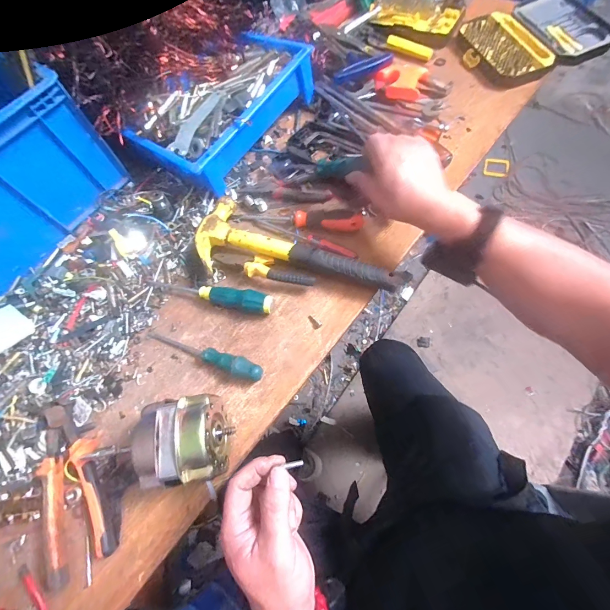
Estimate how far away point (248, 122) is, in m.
0.521
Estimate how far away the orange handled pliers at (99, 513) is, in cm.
37.8
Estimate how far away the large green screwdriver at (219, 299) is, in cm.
46.6
